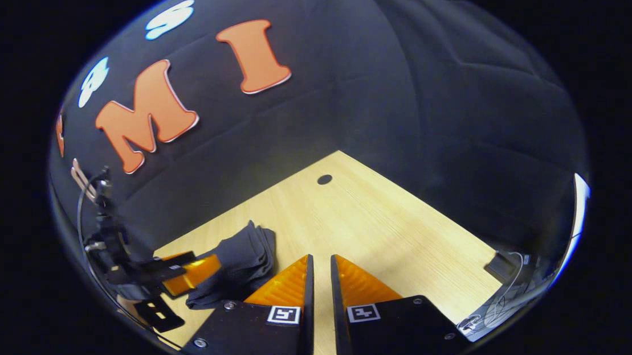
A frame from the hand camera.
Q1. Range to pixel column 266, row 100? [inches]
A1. 23.2 in

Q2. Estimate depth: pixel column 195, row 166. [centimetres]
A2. 57.4 cm

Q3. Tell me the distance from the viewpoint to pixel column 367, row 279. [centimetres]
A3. 9.8 cm

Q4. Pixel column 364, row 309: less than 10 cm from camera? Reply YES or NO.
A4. YES

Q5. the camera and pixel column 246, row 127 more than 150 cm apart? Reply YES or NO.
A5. NO

